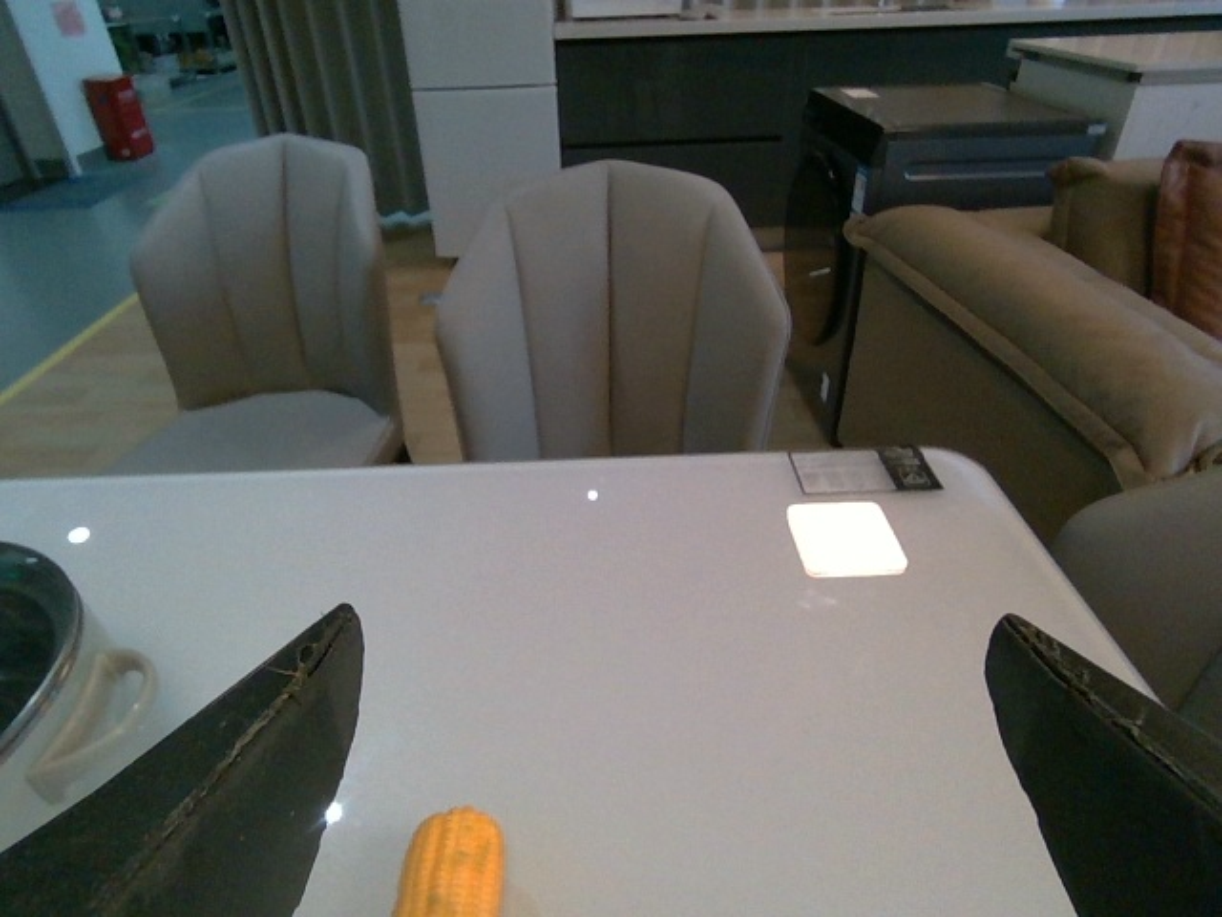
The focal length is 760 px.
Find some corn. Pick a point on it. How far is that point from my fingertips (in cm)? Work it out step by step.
Where the fingertips would meet: at (671, 638), depth ≈ 10.0 cm
Corn: at (451, 877), depth ≈ 35.4 cm
Ahead = object depth - fingertip depth = 35.4 - 10.0 = 25.4 cm
Right of the fingertips ≈ -8.3 cm
Down from the fingertips ≈ 17.0 cm
Straight-line distance = √(ahead² + right² + down²) = √(25.4² + (-8.3)² + 17.0²) = 31.7 cm
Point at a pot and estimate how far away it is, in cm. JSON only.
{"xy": [79, 696], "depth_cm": 37.0}
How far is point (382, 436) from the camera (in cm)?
141.4
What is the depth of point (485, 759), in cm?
48.8
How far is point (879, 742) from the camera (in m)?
0.499
